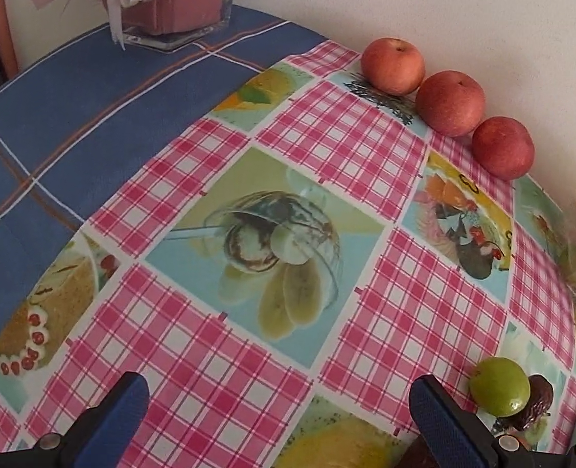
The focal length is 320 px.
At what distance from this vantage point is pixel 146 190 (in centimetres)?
19.2

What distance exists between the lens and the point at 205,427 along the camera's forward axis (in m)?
0.13

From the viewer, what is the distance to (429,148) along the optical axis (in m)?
0.28

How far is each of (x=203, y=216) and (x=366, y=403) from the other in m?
0.15

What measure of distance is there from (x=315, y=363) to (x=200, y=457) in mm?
81

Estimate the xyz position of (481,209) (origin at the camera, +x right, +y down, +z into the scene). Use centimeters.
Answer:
(18.2, -2.9, 25.5)

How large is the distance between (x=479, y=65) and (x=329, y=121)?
0.24m

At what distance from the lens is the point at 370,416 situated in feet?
0.50

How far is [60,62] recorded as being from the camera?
258 mm

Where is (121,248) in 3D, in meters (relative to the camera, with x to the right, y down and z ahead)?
(-0.099, 0.006, 0.169)

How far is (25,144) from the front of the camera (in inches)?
7.59

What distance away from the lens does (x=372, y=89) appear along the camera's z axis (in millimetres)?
318

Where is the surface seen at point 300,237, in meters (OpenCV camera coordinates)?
(0.008, 0.002, 0.198)

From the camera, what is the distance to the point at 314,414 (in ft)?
0.48

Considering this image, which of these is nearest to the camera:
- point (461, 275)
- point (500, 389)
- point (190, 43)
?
point (500, 389)

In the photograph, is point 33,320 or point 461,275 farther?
point 461,275

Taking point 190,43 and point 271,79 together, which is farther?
point 190,43

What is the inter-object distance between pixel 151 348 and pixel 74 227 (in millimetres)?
96

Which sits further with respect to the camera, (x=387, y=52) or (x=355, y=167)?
(x=387, y=52)

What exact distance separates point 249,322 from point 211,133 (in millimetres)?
146

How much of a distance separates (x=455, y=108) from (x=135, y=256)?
31.5 cm

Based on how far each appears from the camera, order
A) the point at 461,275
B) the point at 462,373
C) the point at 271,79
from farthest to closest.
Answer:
the point at 271,79, the point at 461,275, the point at 462,373

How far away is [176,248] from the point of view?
17.7 cm
